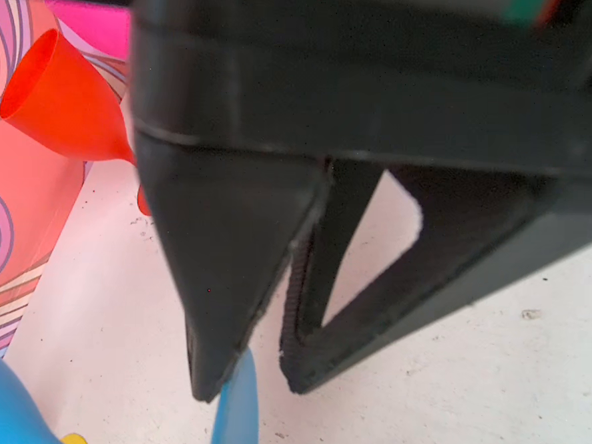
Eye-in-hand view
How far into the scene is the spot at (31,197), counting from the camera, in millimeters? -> 551 mm
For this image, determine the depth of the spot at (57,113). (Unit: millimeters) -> 340 mm
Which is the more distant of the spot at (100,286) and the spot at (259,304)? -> the spot at (100,286)
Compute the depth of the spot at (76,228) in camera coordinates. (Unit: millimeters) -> 532 mm
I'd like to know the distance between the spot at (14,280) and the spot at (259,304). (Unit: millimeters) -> 600 mm
